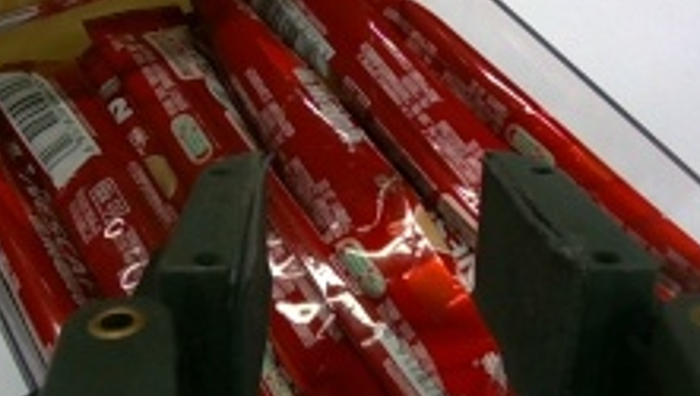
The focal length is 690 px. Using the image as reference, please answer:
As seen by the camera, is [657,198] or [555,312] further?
[657,198]

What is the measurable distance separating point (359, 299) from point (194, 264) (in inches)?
2.28

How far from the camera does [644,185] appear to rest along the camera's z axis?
8.67 inches

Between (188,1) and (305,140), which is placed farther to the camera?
(188,1)

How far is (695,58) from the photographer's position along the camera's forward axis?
255mm

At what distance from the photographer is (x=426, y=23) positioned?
6.48 inches

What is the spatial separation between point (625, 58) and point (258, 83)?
16.1 cm

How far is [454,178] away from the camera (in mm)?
148

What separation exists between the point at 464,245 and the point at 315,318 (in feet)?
0.12

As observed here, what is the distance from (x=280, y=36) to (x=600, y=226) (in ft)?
0.37

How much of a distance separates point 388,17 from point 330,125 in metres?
0.04

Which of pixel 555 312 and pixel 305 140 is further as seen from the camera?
pixel 305 140

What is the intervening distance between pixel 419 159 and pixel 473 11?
14.6 centimetres

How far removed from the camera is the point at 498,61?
257 mm

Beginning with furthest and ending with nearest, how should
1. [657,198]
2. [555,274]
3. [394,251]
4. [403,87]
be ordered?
[657,198], [403,87], [394,251], [555,274]

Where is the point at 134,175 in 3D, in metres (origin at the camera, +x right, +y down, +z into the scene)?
(-0.045, -0.005, 0.143)

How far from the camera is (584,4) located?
0.910ft

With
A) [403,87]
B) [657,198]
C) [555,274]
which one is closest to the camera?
[555,274]

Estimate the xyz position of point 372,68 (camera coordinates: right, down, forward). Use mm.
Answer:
(5, -30, 160)

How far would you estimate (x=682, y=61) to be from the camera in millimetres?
255

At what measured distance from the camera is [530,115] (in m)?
0.15

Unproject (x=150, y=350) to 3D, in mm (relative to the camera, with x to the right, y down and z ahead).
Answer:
(-19, 14, 64)

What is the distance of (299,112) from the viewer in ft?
0.49
